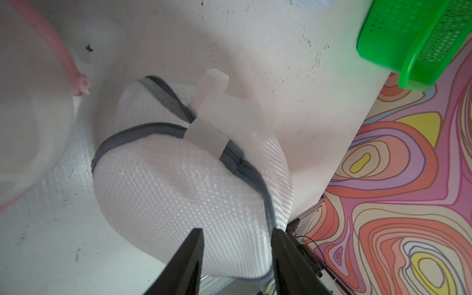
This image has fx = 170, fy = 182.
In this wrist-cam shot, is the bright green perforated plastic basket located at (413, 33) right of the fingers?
yes

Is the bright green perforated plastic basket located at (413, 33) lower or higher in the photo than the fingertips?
higher

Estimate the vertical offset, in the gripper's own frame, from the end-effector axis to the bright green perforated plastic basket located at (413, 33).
up: 11.5 cm

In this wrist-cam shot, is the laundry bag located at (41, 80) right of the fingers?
no

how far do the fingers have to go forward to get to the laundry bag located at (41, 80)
1.5 cm

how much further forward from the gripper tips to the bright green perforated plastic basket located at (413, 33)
21.0 cm

